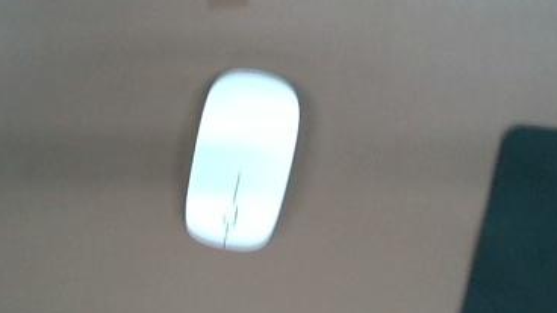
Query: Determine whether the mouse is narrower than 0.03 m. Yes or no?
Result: No.
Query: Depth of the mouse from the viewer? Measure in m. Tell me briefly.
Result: From the lens, the mouse is about 0.354 m away.
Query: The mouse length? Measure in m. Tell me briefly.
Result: Tip to tip, the mouse measures about 0.115 m.
